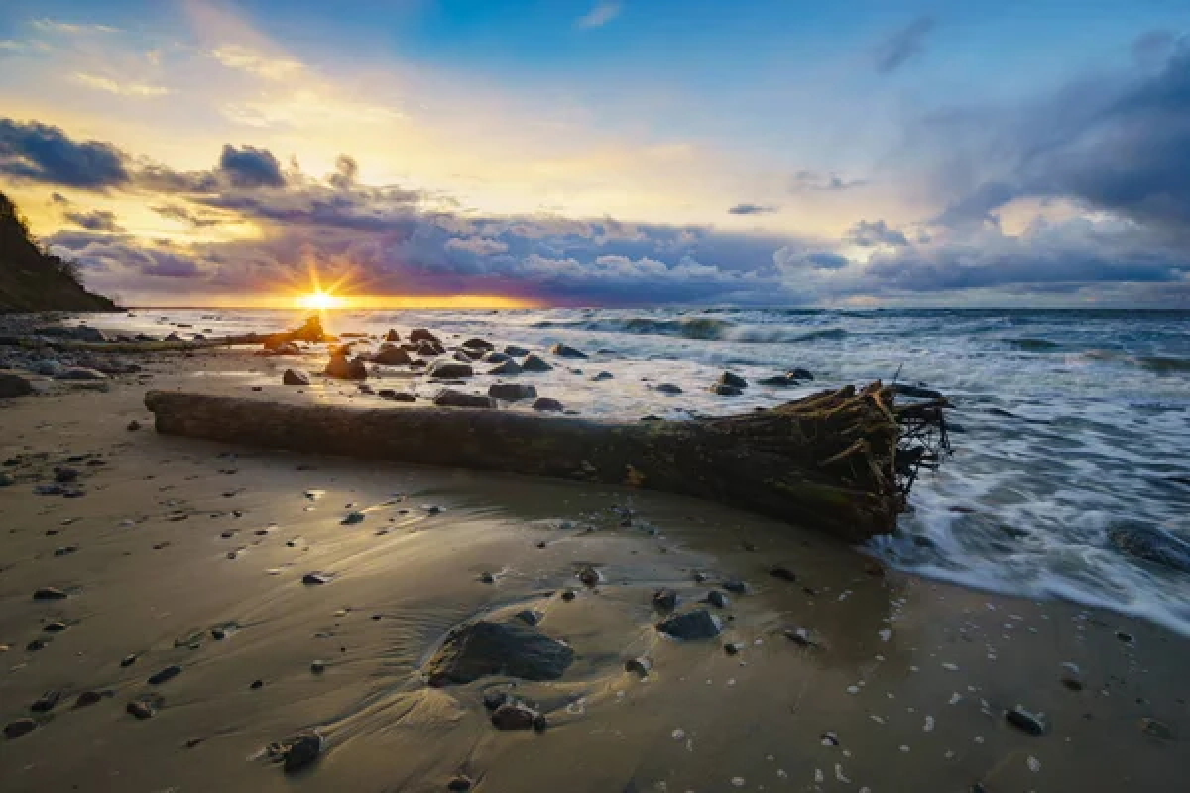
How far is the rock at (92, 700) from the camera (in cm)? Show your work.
Opposite edges: (75, 701), (110, 692)
True size ≈ 12.6 cm
Apparent size = √((110 − 75)² + (701 − 692)²) = 36 px
Focal length ≈ 570 px
Distance = focal length × true size / apparent size = 570 × 12.6 / 36 = 199.5 cm
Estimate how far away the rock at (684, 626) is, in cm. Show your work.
Opposite edges: (656, 630), (719, 621)
True size ≈ 30.1 cm
Apparent size = √((719 − 656)² + (630 − 621)²) = 64 px
Distance = focal length × true size / apparent size = 570 × 30.1 / 64 = 268.1 cm
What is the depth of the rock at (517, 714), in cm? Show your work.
Opposite edges: (490, 716), (539, 716)
True size ≈ 17.3 cm
Apparent size = 539 − 490 = 49 px
Distance = focal length × true size / apparent size = 570 × 17.3 / 49 = 201.2 cm
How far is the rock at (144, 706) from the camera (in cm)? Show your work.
Opposite edges: (125, 706), (161, 706)
True size ≈ 12.8 cm
Apparent size = 161 − 125 = 36 px
Distance = focal length × true size / apparent size = 570 × 12.8 / 36 = 202.7 cm
